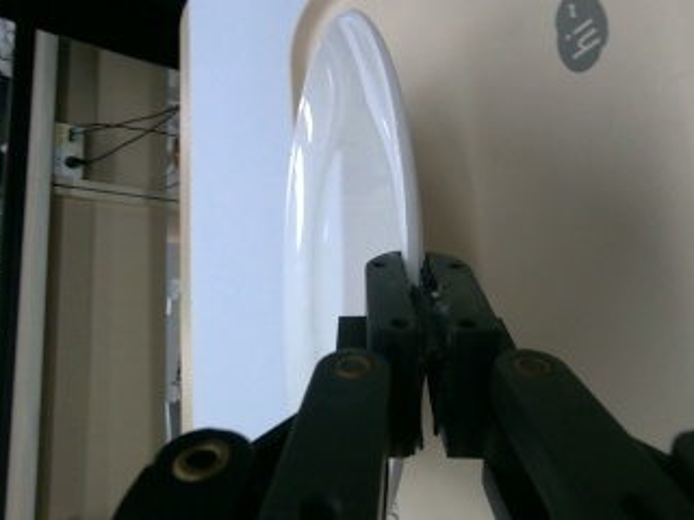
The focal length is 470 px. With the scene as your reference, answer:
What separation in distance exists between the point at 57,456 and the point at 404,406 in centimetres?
167.6

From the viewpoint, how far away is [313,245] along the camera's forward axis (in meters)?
0.228

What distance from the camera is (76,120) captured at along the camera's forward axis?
1579 millimetres

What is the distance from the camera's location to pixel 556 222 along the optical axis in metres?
0.172

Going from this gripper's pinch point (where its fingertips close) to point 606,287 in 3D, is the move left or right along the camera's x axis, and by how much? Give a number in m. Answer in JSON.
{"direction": "right", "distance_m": 0.072}

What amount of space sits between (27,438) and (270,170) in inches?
49.30

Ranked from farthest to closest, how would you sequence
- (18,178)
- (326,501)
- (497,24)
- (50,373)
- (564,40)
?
(50,373) > (18,178) > (497,24) > (564,40) > (326,501)

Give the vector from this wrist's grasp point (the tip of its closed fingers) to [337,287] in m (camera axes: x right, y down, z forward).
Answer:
(-0.021, 0.005, 0.099)

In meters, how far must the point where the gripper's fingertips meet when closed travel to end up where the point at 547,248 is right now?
0.086

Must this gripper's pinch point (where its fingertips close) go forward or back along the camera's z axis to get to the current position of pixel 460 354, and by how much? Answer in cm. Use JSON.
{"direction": "back", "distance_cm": 3.7}

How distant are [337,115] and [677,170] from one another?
0.124 m

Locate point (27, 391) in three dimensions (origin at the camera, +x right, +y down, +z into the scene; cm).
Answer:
(-82.9, 34.2, 126.8)

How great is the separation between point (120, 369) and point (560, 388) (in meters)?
1.708

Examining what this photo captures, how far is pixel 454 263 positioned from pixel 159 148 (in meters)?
1.814

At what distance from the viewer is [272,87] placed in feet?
1.209

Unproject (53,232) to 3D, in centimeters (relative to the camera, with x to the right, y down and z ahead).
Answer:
(-90.2, -8.4, 150.0)

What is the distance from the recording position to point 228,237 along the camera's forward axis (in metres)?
0.412

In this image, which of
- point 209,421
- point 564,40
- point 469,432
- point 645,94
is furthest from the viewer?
point 209,421

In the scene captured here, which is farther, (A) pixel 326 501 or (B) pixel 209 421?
(B) pixel 209 421

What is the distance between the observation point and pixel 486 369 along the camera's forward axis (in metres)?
0.076

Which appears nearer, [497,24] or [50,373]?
[497,24]

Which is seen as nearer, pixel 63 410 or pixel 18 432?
pixel 18 432

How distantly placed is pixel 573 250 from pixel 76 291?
1.638 m

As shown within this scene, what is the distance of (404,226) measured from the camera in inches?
4.54

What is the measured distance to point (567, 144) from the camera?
0.170 m

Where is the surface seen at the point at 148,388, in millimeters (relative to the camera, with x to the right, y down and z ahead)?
(-656, 429, 1600)

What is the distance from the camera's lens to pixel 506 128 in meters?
0.192
